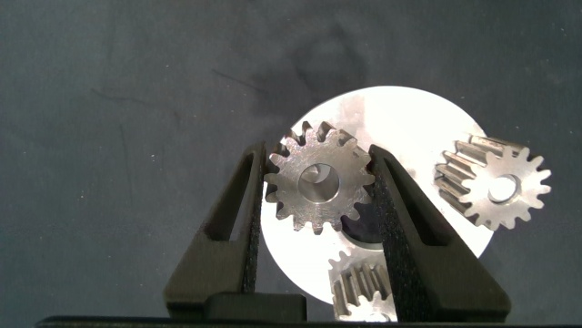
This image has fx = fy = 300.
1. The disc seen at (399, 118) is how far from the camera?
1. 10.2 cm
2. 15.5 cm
2.
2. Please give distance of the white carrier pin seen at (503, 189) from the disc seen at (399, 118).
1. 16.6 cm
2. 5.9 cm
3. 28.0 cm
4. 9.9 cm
2.
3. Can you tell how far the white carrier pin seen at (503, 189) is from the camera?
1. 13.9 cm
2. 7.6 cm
1.
